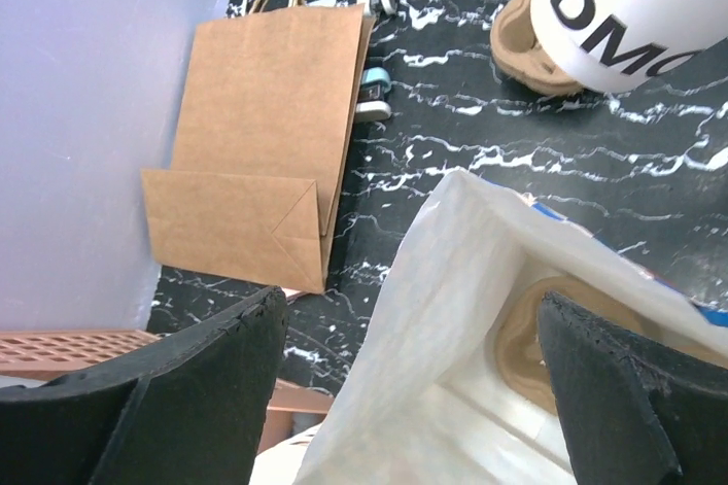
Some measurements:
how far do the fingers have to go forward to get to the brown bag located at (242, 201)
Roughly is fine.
25cm

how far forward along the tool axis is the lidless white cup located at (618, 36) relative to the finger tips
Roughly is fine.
7cm

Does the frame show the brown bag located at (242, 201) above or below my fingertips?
above

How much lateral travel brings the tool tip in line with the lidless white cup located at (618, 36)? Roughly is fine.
7cm right

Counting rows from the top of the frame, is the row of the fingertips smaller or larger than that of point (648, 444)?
smaller

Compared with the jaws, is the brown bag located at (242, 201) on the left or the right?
left

